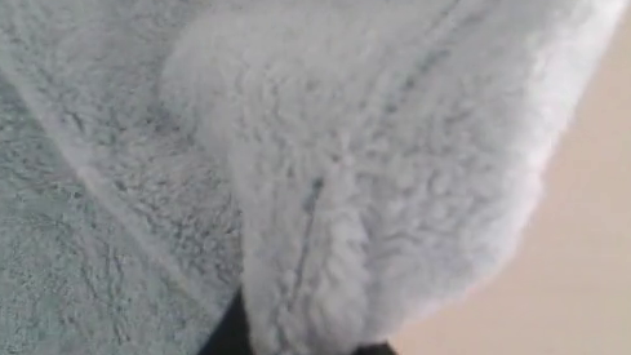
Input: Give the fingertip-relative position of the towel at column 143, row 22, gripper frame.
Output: 1.2 inches to the left / 1.9 inches up / 1.4 inches forward.
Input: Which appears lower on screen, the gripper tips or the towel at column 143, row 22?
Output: The gripper tips.
